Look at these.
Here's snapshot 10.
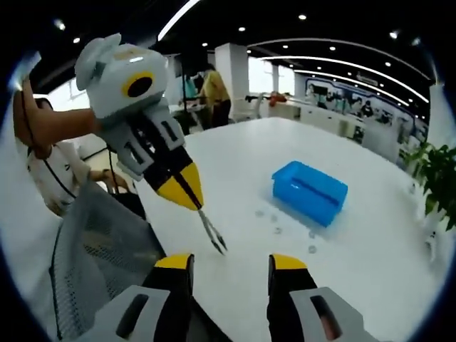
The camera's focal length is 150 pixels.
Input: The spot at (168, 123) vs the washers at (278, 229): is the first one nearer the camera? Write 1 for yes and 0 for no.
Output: 1
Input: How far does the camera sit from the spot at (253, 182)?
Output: About 392 millimetres from the camera.
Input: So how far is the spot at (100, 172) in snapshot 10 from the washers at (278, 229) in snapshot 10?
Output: Roughly 828 millimetres in a straight line.
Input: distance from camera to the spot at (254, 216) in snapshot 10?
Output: Its depth is about 295 millimetres.
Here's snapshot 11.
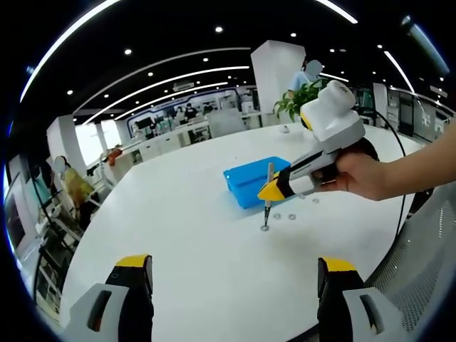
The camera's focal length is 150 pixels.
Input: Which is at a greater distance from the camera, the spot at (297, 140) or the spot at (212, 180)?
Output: My answer is the spot at (297, 140).
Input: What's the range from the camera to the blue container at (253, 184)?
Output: Maybe 405 millimetres.
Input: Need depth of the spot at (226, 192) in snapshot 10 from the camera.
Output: 359 millimetres, roughly.
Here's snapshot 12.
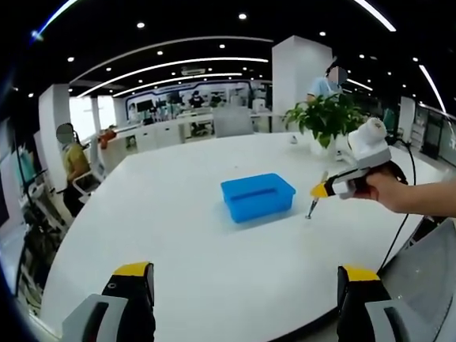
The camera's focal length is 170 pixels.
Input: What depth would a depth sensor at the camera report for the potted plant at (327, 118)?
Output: Maybe 577 millimetres.
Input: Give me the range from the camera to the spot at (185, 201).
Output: 480 millimetres from the camera.
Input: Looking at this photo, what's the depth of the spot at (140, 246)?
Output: 317 millimetres, roughly.
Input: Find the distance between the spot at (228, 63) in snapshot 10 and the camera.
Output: Depth: 3112 millimetres.
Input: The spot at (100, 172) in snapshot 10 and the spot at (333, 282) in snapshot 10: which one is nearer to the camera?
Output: the spot at (333, 282) in snapshot 10
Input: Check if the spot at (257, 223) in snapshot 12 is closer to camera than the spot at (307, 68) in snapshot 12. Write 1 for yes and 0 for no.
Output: 1
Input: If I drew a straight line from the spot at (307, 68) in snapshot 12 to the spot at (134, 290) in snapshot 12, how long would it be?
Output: Roughly 3525 millimetres in a straight line.
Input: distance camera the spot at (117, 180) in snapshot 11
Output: It's 2233 millimetres away.
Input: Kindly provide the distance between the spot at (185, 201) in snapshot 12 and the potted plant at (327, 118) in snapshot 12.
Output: About 623 millimetres, straight-line.
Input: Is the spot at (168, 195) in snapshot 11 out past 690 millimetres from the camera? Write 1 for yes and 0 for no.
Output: 0
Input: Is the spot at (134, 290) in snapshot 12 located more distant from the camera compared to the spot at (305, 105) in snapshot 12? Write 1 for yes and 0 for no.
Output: 0
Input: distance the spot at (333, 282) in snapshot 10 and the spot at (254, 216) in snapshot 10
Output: approx 202 millimetres
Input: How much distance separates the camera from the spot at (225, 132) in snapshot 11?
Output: Approximately 1685 millimetres.
